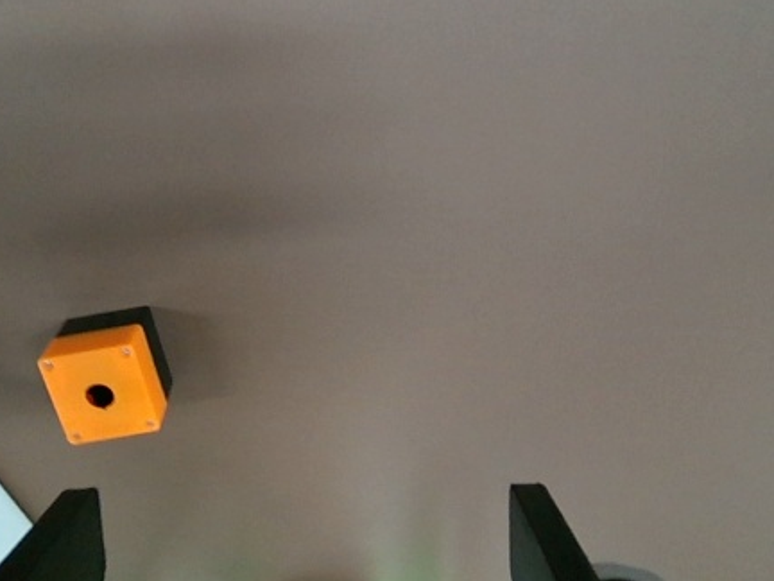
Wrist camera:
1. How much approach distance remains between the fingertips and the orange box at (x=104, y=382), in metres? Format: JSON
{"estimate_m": 0.344}
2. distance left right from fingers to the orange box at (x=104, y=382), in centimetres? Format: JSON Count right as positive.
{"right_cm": -16.9}
